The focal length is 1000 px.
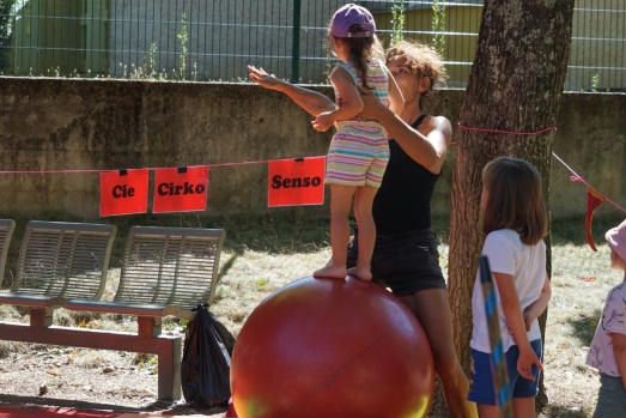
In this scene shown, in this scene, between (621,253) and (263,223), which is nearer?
(621,253)

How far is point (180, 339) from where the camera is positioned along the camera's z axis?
7.61m

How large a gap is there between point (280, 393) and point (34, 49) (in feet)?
29.4

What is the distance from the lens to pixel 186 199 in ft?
29.4

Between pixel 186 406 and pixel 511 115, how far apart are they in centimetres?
315

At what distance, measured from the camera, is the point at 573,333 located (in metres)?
8.86

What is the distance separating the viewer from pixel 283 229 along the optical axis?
1208 centimetres

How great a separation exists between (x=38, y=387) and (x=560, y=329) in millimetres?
4532

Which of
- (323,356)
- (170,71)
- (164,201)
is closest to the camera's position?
(323,356)

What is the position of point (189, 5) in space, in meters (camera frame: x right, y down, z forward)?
(-1.56, -2.58, 12.71)

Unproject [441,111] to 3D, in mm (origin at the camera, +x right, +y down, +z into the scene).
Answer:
(1578, -1195, 12361)

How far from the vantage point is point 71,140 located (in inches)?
464

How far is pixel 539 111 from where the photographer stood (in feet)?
21.8

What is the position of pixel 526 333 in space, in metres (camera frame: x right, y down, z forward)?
(0.96, 0.56, 4.50)

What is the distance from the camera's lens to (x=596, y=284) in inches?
411

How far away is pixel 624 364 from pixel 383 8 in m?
11.3

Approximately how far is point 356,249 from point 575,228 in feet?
26.6

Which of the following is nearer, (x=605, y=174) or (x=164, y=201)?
(x=164, y=201)

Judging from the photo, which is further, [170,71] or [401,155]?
[170,71]

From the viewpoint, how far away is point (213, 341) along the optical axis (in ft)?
24.1

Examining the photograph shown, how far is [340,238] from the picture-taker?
4.88 m

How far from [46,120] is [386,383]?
826 cm

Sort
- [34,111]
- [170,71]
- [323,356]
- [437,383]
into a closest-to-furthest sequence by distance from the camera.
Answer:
[323,356] < [437,383] < [34,111] < [170,71]
